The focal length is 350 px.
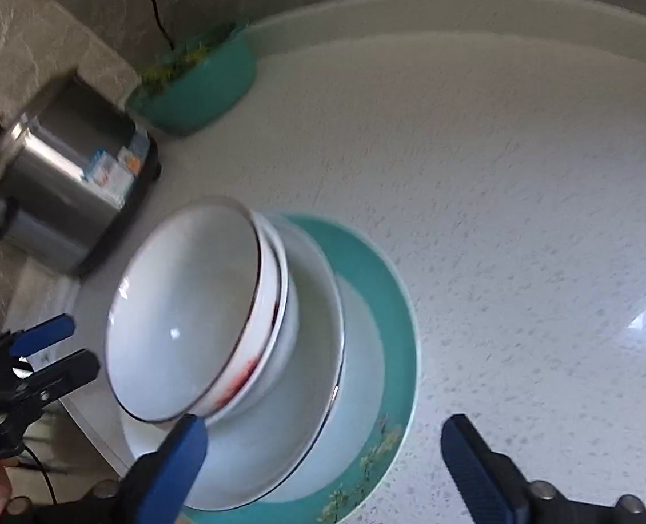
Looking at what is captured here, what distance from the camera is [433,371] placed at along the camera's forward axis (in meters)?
0.21

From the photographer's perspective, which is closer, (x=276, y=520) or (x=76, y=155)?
(x=276, y=520)

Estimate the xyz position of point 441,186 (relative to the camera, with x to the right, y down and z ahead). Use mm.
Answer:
(95, -63, 270)

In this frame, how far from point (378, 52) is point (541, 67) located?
18.9cm

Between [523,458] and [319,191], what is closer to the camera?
[523,458]

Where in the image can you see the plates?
(378, 386)

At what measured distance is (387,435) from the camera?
17.2 cm

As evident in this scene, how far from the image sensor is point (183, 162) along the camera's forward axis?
0.45 meters

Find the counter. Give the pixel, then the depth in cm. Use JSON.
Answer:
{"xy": [549, 215], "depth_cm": 22.0}

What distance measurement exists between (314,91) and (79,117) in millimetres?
289

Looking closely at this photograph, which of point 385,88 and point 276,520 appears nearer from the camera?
point 276,520

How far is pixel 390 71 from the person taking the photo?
1.196 ft

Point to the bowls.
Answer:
(184, 323)

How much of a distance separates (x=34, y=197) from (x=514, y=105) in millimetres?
498

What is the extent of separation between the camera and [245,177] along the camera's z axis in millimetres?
378

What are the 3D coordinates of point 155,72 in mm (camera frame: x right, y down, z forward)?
(-275, -332, 480)

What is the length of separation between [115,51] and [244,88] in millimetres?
288

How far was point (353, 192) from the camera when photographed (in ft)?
1.00

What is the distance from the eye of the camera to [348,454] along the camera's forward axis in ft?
0.64

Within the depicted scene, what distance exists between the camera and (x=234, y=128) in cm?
43.4
